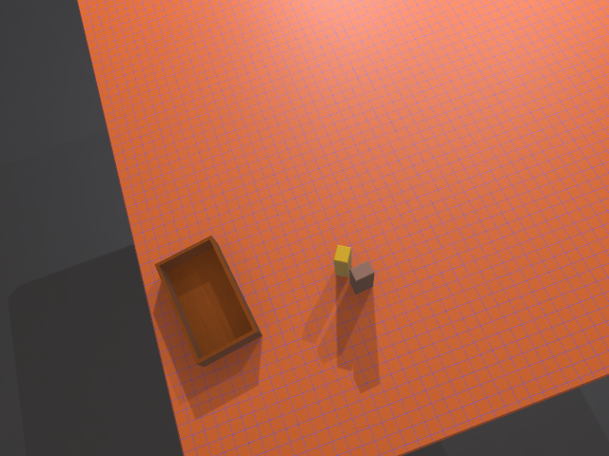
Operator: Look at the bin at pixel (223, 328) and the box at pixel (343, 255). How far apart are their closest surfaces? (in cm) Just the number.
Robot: 10.8
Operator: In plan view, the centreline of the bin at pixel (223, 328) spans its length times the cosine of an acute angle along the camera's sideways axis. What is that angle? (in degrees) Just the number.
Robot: 62
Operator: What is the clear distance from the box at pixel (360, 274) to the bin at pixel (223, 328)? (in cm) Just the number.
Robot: 11.7
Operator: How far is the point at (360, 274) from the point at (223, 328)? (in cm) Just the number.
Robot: 17.4
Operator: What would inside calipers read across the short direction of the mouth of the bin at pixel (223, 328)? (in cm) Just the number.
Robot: 6.6
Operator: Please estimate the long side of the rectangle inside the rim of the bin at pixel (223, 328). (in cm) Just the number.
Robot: 12.1
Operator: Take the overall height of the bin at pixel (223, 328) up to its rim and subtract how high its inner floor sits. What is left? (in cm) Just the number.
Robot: 2.5
